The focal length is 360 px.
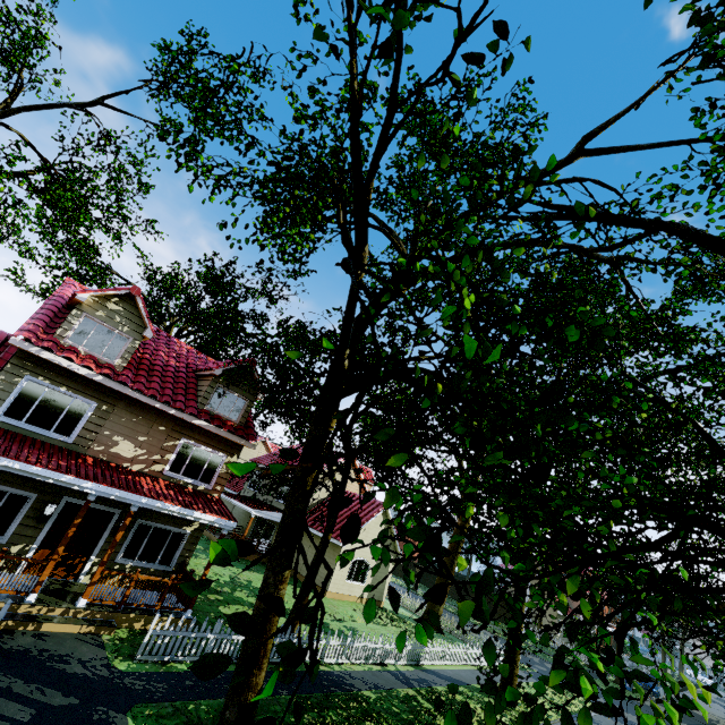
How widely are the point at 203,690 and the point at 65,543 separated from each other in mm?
5346

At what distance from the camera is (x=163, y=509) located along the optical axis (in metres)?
11.5

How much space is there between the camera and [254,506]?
1025 inches

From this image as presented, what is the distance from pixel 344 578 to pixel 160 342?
1881cm

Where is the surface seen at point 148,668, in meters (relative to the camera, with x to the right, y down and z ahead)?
(-5.50, 7.89, 9.34)

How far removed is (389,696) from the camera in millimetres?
12961

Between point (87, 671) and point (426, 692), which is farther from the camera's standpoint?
point (426, 692)

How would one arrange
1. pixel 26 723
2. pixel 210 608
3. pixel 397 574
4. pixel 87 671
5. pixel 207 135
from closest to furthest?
1. pixel 26 723
2. pixel 87 671
3. pixel 207 135
4. pixel 210 608
5. pixel 397 574

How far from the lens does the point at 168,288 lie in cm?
3738

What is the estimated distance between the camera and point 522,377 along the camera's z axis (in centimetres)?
734

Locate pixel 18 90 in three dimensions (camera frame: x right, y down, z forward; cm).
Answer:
(-2445, -1938, 2578)

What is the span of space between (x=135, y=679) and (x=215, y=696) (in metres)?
2.01

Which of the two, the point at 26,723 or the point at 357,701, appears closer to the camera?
the point at 26,723

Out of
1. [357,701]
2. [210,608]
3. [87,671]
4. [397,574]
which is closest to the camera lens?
[87,671]

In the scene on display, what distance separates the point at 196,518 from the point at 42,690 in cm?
508

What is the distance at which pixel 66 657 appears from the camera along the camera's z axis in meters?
8.53

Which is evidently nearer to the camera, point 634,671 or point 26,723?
point 634,671

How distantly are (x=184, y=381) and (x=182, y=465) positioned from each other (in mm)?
3336

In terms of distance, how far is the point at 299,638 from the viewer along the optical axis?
2064mm

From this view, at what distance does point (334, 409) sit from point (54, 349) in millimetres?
8829

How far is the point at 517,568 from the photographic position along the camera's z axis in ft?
14.3

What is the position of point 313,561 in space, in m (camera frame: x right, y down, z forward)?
(-2.08, 8.37, 15.27)

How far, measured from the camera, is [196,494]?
44.4 ft
